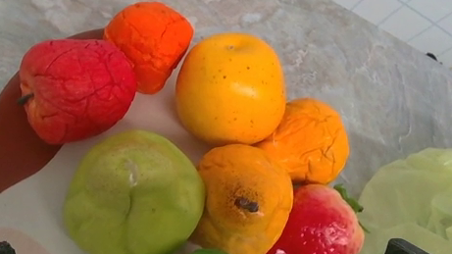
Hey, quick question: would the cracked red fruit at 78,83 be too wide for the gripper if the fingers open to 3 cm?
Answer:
yes
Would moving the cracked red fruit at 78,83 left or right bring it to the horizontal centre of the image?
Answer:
right
